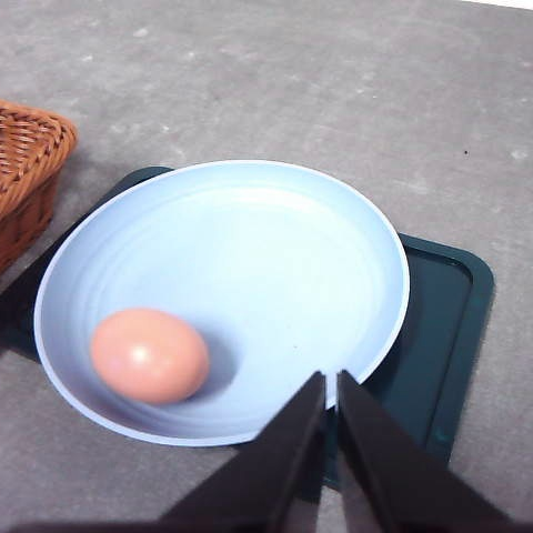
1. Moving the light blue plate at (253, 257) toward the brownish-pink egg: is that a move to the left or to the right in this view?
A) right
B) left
B
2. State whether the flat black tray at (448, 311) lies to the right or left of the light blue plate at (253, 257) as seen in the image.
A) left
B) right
B
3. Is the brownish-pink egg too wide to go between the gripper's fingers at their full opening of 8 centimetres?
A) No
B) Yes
A
